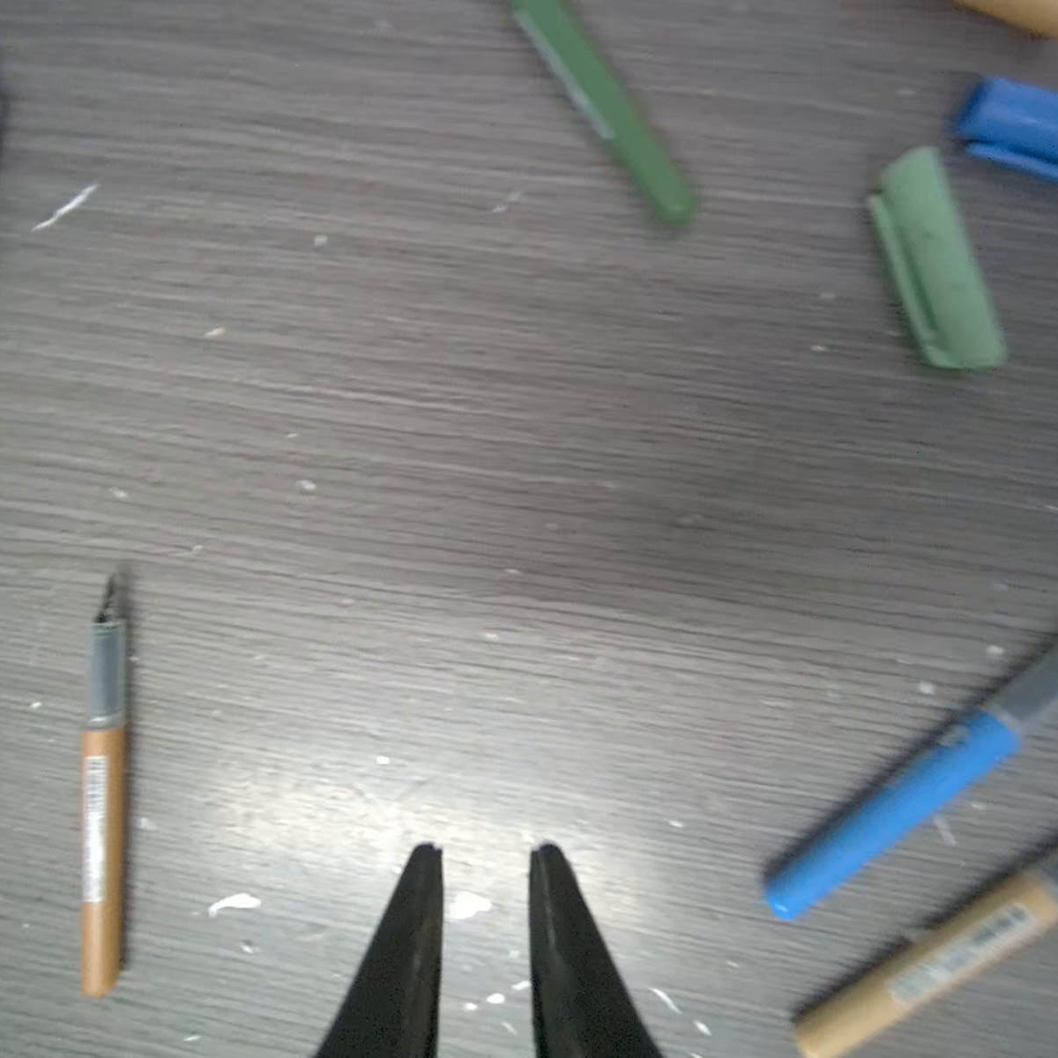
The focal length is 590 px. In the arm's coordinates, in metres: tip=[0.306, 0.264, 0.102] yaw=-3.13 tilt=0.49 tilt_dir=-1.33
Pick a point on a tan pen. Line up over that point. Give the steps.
Tan pen: pixel (964, 951)
Where the gripper would land: (519, 713)
Offset right in the picture ≈ 0.125 m
Offset up in the picture ≈ -0.058 m
Picture right, in the arm's axes = (cos(yaw), sin(yaw)) = (cos(-3.13), sin(-3.13)) = (-1.000, -0.012)
Picture up, in the arm's axes = (-sin(yaw), cos(yaw)) = (0.012, -1.000)
Move = offset right × picture right + offset up × picture up = 0.125 × (-1.000, -0.012) + (-0.058) × (0.012, -1.000) = (-0.126, 0.057) m
Goal = tip + move = (0.306, 0.264) + (-0.126, 0.057) = (0.180, 0.321) m
Length of the move = √((-0.126)² + 0.057²) = 0.138 m
Lined up already (within 0.02 m)? 0.138 ≥ 0.02, so no
